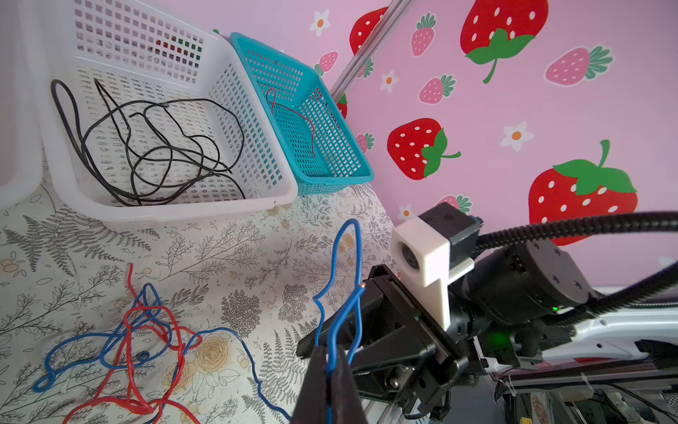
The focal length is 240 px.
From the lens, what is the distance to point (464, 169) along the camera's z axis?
66.2cm

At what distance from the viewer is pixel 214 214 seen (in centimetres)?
27.5

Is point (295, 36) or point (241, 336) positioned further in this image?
point (295, 36)

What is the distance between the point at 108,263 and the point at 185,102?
0.309 metres

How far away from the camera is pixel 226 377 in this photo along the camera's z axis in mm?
299

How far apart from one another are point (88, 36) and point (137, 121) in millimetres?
120

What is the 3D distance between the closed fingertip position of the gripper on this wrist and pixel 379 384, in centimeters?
12.2

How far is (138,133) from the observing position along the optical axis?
0.360m

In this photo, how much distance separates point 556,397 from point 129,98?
1525 millimetres

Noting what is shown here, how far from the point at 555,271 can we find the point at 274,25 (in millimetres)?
694

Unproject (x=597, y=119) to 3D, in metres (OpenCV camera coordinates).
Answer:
(0.557, -0.201, 0.492)

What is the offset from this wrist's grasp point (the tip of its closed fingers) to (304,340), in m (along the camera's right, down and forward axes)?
(-0.018, 0.033, 0.087)

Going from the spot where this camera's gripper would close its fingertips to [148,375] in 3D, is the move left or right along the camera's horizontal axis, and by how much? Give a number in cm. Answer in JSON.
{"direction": "left", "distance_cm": 19.4}

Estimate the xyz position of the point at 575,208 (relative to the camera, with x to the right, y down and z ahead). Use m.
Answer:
(0.558, -0.030, 0.535)

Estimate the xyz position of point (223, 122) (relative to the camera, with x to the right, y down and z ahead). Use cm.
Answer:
(-20.4, -18.2, 45.7)

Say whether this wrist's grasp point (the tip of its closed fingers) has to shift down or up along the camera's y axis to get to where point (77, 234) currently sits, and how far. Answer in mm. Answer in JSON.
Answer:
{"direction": "up", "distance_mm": 40}

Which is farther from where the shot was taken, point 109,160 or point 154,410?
point 109,160

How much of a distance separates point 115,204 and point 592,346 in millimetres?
668

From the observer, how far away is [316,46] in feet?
2.240

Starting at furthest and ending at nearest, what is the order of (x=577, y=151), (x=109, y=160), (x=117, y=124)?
(x=577, y=151) > (x=117, y=124) > (x=109, y=160)

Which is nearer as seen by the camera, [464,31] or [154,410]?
[154,410]

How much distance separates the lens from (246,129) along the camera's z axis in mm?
432

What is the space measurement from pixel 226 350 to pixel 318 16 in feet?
2.389

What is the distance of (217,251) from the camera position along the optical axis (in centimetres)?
36.4

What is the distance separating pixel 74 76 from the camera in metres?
0.339

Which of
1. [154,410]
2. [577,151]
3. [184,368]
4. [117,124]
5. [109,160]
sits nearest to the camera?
[154,410]

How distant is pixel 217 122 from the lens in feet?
1.522
